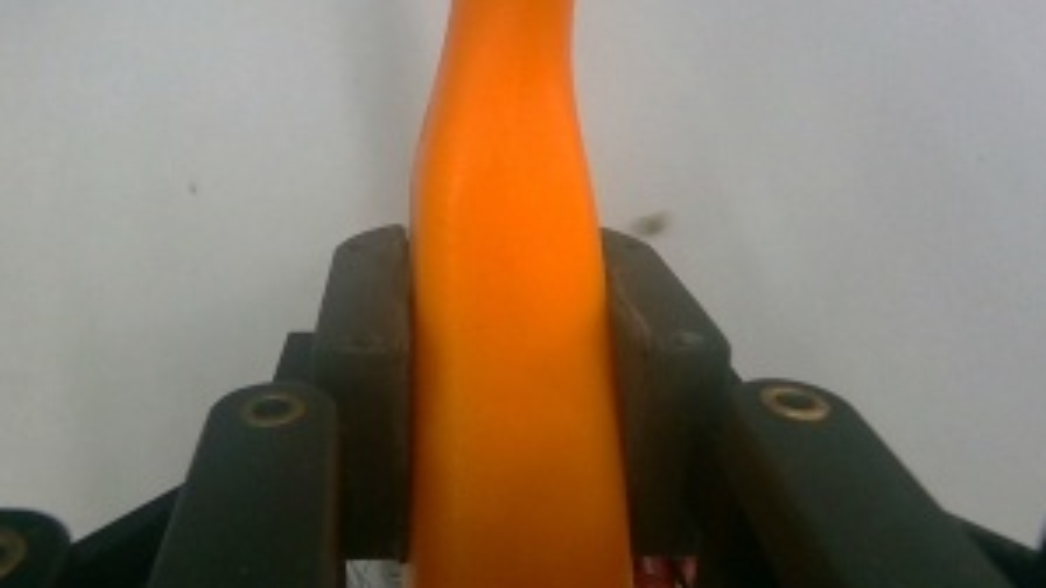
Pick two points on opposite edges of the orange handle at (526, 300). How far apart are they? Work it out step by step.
Actual size ≈ 2.2 cm
Edge pixels: (414, 300), (603, 300)
Size in the image = 603 - 414 = 189 px
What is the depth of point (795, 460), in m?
0.064
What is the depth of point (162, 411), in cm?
15.5
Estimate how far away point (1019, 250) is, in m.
0.158
